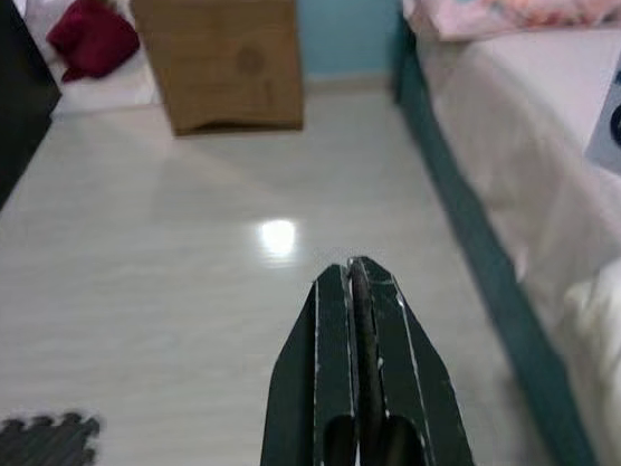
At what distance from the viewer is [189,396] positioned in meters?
0.872

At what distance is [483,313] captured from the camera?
96.2cm

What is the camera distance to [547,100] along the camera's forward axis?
2.427ft

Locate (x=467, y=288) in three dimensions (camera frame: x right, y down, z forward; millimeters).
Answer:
(350, 123, 1005)

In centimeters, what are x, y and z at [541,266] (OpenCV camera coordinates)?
(36.4, 5.2, 70.7)

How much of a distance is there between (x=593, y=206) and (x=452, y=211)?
0.508m

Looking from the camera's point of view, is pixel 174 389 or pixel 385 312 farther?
pixel 174 389

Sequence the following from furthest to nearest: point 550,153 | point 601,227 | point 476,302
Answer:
point 476,302, point 550,153, point 601,227

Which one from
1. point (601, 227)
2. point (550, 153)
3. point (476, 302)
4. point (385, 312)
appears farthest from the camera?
point (476, 302)

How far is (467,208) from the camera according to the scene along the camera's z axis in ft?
3.314

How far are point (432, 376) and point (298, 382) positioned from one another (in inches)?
0.84

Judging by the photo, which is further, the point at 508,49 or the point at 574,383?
the point at 508,49

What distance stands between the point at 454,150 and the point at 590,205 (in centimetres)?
44.6

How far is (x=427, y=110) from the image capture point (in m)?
1.241

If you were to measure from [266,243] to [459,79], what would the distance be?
23.00 inches

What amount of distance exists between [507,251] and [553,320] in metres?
0.171

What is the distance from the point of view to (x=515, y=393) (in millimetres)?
851

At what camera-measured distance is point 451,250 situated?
1.083 m

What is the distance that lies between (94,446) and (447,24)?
41.48 inches

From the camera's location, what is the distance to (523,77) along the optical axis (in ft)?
2.601

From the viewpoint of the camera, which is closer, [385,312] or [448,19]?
[385,312]

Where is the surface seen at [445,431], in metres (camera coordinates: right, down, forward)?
(0.019, 0.028, 0.065)

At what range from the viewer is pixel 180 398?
0.870 meters
